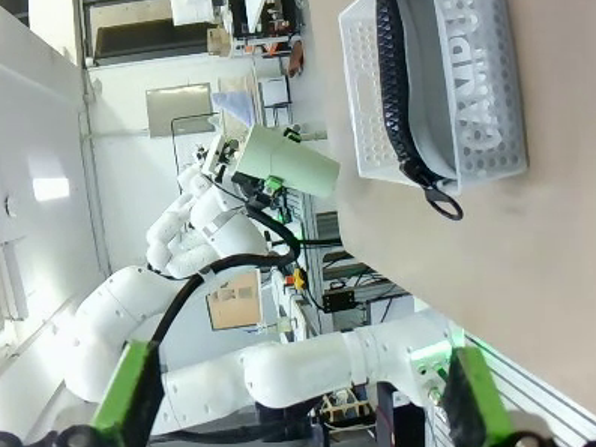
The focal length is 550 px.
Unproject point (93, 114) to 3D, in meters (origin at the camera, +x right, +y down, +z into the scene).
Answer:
(-2.074, -1.101, 5.231)

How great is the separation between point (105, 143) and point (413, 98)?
17.521 feet

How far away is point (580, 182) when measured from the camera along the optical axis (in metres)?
0.41

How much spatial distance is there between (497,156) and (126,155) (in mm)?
5323

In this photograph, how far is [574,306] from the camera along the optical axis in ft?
1.47

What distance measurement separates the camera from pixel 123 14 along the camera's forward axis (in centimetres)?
491.0

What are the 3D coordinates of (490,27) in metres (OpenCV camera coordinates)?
(0.164, -0.163, 0.423)

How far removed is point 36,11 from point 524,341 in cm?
520.9

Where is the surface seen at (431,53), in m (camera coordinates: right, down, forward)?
(0.115, -0.143, 0.439)

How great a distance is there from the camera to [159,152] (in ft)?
17.69

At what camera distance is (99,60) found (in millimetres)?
5105

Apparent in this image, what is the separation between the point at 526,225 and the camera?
523 millimetres

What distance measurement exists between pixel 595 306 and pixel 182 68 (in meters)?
5.26

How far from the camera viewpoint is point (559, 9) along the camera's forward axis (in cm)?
36.8

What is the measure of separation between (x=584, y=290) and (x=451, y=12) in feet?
0.85

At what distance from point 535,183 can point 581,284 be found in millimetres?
106

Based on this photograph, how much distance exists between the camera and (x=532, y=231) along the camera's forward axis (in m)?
0.51

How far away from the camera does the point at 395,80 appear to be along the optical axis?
433mm
